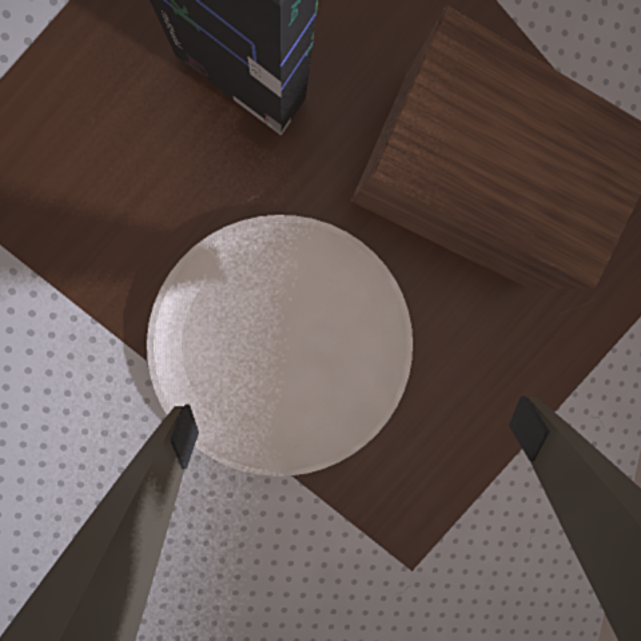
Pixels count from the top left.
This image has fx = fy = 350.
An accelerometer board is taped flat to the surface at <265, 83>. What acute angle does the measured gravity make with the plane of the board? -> About 0°.
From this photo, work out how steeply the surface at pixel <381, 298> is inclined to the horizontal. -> About 26°.
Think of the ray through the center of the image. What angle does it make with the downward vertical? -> About 8°.
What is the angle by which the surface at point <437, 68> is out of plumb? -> About 90°.
